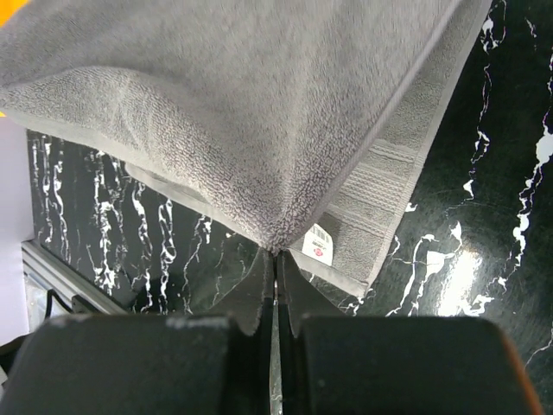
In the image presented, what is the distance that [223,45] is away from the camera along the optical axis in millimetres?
211

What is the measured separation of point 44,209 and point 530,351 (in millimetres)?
721

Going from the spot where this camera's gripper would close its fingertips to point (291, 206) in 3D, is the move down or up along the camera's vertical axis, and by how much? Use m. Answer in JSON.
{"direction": "up", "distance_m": 0.021}

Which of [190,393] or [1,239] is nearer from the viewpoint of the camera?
[190,393]

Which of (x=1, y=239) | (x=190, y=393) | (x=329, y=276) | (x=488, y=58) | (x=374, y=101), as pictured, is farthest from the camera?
(x=1, y=239)

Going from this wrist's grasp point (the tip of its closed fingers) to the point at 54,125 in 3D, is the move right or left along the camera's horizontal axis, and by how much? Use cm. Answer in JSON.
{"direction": "left", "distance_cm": 13.6}

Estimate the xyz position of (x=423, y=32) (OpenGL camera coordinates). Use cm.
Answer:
(7.8, 9.7, -18.2)

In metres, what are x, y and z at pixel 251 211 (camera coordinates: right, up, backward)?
(-0.012, 0.000, -0.143)

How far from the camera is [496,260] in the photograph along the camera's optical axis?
0.239 meters

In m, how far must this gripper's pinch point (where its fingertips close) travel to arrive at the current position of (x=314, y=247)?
0.173

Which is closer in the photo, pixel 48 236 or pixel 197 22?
pixel 197 22

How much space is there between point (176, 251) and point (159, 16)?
277mm

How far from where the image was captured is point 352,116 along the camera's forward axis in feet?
0.529

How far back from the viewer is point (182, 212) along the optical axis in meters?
0.409

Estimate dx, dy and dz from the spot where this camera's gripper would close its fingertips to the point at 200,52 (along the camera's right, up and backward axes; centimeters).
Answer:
(-4.8, 11.9, -6.2)

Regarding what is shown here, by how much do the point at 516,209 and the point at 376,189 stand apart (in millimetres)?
97

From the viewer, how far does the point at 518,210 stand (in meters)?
0.227

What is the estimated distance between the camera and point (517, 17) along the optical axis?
20.7 cm

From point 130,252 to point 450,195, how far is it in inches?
16.64

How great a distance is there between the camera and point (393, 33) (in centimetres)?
18.1

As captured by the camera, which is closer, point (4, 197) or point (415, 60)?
point (415, 60)

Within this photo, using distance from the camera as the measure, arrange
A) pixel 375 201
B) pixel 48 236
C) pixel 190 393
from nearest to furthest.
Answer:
pixel 190 393 < pixel 375 201 < pixel 48 236

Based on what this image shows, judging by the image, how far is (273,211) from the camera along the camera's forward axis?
0.143m

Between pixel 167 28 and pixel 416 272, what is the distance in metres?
0.258

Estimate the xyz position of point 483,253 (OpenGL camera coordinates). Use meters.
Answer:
(0.147, -0.031, -0.243)

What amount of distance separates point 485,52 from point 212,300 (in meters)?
0.359

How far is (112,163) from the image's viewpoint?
468 millimetres
